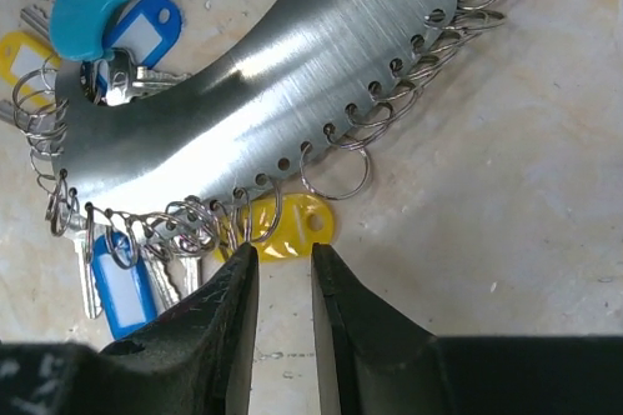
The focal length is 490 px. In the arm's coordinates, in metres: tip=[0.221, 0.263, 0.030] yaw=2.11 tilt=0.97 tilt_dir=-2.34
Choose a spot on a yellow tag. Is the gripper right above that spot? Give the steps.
Yellow tag: pixel (306, 225)
Going straight down, the gripper lands at: (305, 248)
Error right in the picture ≈ 0.000 m
Error up in the picture ≈ 0.008 m
Picture right, in the arm's axes = (cos(yaw), sin(yaw)) = (cos(2.11), sin(2.11)) = (-0.513, 0.858)
Picture up, in the arm's axes = (-sin(yaw), cos(yaw)) = (-0.858, -0.513)
Move = error right · picture right + error up · picture up = 0.000 · (-0.513, 0.858) + 0.008 · (-0.858, -0.513) = (-0.007, -0.004) m
Goal = tip + move = (0.221, 0.263) + (-0.007, -0.004) = (0.214, 0.259) m
Distance to move = √((-0.007)² + (-0.004)²) = 0.008 m
Lined up (within 0.02 m)? 0.008 < 0.02, so yes
